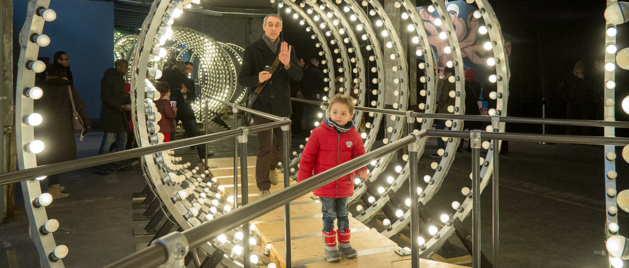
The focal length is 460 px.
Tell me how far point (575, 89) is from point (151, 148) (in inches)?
348

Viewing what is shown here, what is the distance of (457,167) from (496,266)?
22.0ft

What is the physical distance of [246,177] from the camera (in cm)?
323

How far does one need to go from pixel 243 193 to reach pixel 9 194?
4.02 m

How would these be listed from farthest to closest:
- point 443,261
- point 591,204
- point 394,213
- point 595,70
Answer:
point 595,70 → point 591,204 → point 394,213 → point 443,261

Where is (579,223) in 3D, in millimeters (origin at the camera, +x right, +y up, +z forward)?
(3138, -1057, 5512)

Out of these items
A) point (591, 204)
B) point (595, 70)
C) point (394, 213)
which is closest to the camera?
point (394, 213)

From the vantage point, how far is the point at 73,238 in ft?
16.3

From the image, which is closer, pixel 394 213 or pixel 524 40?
pixel 394 213

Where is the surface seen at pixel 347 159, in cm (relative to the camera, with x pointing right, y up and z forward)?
(26, -20, 369)

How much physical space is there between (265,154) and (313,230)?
3.70 feet

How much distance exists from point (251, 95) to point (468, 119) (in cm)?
234

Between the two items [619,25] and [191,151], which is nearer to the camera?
[619,25]

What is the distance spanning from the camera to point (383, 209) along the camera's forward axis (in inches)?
208

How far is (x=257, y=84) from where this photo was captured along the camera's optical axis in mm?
4930

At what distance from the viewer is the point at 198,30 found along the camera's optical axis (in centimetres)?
790

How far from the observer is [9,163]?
5.57 meters

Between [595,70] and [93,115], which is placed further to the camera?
[93,115]

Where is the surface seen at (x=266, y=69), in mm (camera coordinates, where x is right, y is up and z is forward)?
(-506, 675, 4863)

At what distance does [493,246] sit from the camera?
282cm

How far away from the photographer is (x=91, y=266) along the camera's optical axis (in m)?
4.40

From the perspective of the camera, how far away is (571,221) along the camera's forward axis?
18.4 ft

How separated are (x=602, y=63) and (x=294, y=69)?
20.8ft
